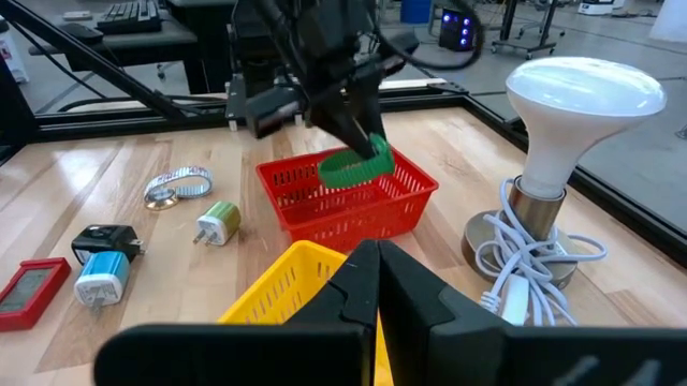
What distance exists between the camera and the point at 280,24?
12.38 inches

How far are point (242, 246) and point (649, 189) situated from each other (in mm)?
2639

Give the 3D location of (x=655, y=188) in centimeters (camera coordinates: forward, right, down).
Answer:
(211.9, 190.2, -4.6)

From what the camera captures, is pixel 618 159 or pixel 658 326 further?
pixel 618 159

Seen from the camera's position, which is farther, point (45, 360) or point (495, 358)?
point (45, 360)

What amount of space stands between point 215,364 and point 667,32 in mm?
6342

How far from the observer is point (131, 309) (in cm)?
28.1

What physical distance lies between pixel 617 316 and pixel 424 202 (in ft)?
0.58

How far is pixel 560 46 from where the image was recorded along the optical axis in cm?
454.7

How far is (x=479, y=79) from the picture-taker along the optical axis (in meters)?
3.44

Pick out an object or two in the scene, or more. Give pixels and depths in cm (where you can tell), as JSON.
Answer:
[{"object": "metal watch band", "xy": [177, 186]}, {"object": "ring", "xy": [356, 164]}, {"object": "small green plug", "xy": [220, 224], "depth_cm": 33.1}]

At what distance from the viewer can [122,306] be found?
28.4 centimetres

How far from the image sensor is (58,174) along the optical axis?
45.7 cm

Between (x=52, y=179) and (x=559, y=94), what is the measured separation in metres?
0.56

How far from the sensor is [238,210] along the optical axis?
1.178 ft

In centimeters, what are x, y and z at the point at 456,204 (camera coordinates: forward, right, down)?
(40.4, 13.0, 1.0)

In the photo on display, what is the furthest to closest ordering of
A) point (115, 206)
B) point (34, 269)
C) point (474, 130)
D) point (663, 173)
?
point (663, 173) → point (474, 130) → point (115, 206) → point (34, 269)

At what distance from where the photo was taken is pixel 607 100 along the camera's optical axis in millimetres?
215
